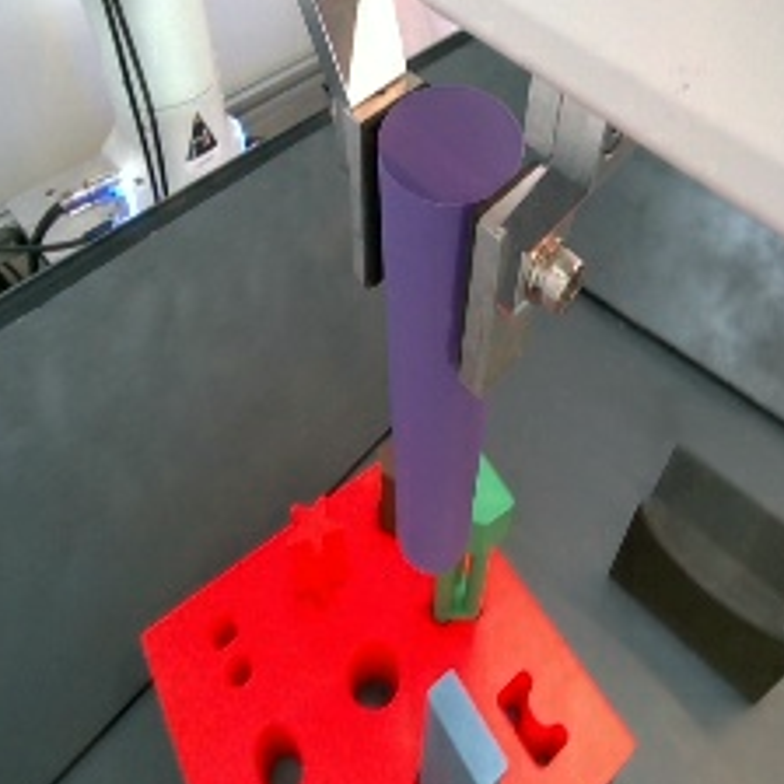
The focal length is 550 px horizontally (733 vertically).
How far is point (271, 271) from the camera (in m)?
0.457
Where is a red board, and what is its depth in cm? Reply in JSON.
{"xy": [253, 652], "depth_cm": 36.2}
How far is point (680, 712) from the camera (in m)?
0.393
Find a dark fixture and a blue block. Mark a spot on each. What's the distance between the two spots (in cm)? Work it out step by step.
Dark fixture: pixel (722, 568), depth ≈ 44.4 cm
Blue block: pixel (463, 747), depth ≈ 23.7 cm
Gap across the image ≈ 23.7 cm
Depth gap = 44.4 − 23.7 = 20.7 cm
Straight-line distance = √(gap across the image² + depth gap²) = √(23.7² + 20.7²) = 31.5 cm
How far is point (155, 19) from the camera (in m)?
0.509
